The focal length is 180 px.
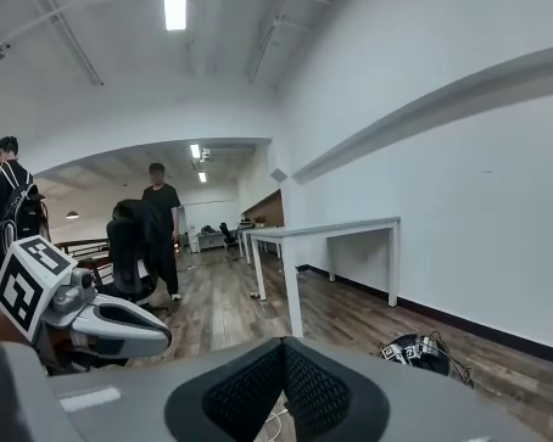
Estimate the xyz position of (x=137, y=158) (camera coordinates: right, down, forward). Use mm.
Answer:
(-4035, -1912, 4640)

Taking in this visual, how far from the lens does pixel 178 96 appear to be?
239.5 centimetres

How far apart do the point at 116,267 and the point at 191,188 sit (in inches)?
199.12

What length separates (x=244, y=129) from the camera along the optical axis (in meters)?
2.691

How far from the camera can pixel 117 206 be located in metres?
1.273

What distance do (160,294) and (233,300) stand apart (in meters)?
1.341

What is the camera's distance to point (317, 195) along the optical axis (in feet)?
7.910

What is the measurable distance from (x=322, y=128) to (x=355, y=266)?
151.7 centimetres

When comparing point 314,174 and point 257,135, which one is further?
point 257,135

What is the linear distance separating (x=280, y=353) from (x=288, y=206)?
2817 mm

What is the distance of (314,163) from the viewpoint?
87.22 inches

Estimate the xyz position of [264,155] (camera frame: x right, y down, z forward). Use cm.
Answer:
(-25.3, -142.1, 392.4)

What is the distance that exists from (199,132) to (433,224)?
2.922 m

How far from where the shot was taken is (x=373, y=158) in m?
1.471

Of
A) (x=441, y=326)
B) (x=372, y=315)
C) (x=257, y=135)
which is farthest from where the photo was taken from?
(x=257, y=135)

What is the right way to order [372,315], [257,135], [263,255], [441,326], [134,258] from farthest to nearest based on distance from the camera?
[263,255] → [257,135] → [134,258] → [372,315] → [441,326]

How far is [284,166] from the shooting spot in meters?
2.772

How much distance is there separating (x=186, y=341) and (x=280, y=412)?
3.146ft

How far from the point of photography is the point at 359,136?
1.500 meters

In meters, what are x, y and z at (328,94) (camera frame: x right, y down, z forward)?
(0.506, -1.309, 1.688)

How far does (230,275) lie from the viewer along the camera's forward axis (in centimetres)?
305.1

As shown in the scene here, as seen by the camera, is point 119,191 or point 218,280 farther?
point 119,191

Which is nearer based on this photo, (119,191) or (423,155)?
(423,155)
